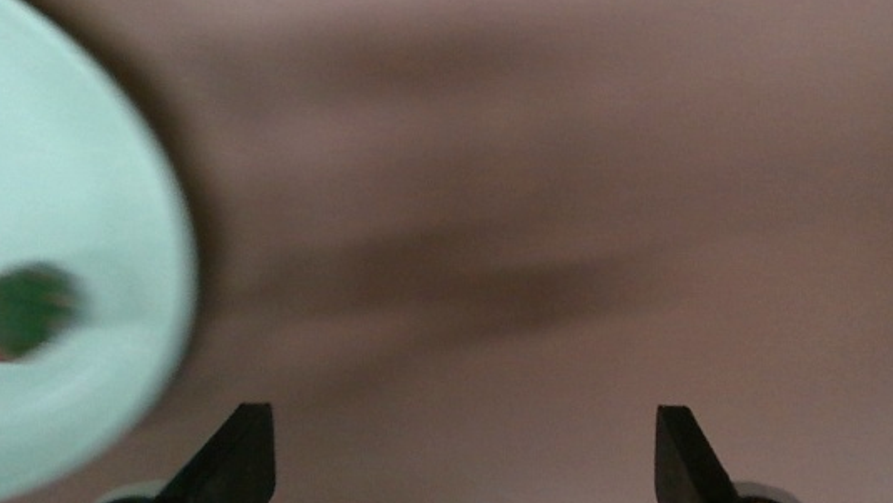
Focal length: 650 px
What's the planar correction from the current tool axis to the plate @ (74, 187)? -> left 13.8 cm; up 5.2 cm
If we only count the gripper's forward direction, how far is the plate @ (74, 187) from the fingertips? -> 6.0 cm
